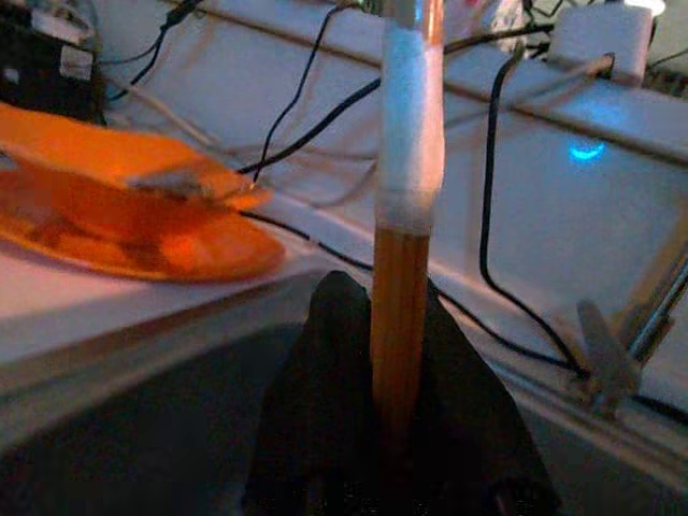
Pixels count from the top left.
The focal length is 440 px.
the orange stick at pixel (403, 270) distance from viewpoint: 2.3 in
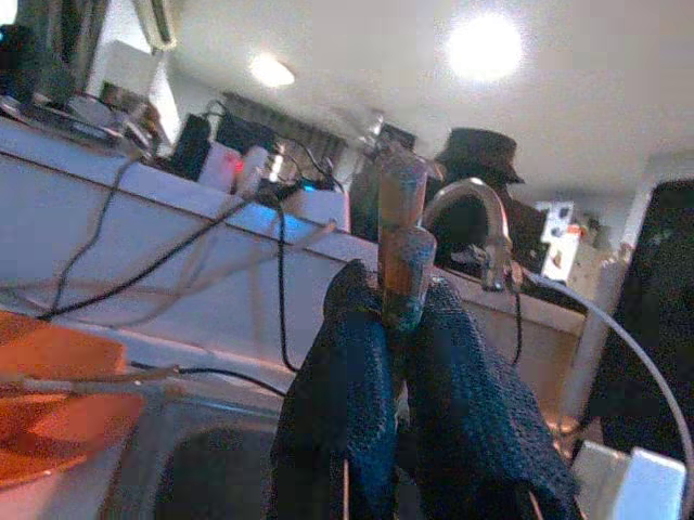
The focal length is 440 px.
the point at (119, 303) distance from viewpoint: 20.1 in
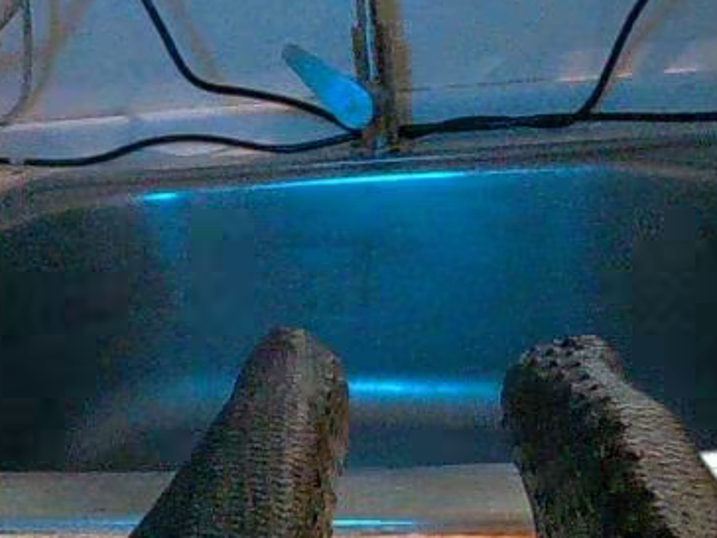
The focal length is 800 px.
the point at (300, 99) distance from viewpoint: 23.4 in
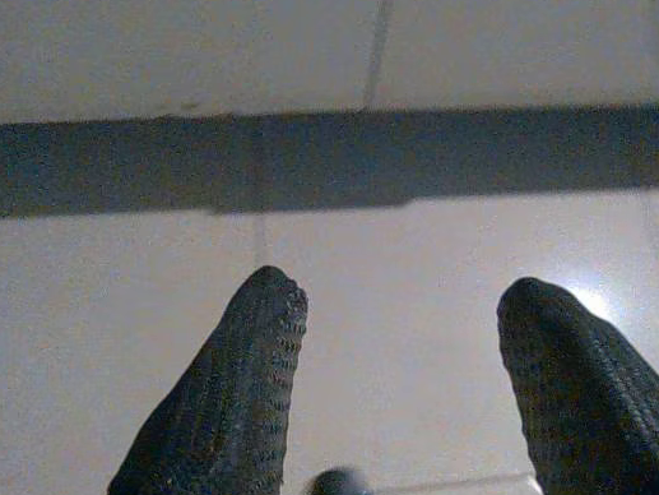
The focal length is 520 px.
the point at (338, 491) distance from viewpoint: 22.0 in
